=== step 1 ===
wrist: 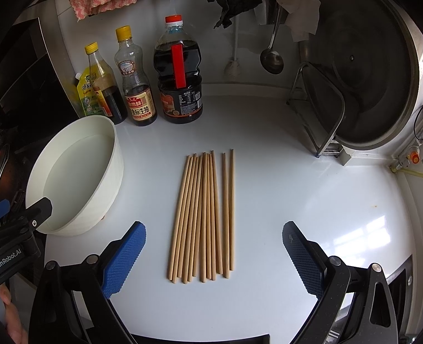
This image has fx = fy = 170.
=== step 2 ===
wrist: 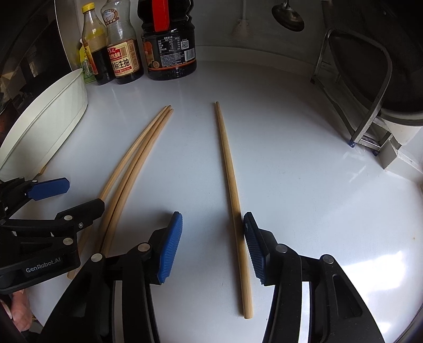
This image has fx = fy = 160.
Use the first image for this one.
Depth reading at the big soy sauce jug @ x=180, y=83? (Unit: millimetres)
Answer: 311 mm
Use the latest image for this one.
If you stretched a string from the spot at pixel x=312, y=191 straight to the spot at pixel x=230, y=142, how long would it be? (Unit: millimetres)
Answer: 100 mm
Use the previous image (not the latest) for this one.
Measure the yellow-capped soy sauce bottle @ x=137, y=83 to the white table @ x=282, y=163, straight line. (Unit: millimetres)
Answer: 366 mm
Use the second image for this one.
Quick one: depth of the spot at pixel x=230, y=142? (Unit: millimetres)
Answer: 171 mm
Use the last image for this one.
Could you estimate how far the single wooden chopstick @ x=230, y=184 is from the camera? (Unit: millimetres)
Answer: 142 mm
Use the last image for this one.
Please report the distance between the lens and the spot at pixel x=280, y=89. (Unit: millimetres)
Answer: 243 mm
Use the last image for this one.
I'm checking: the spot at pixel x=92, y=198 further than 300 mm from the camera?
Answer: no
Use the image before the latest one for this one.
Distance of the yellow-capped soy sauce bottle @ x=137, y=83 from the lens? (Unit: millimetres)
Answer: 314 mm
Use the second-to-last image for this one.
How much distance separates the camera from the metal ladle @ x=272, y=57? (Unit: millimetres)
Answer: 329 mm
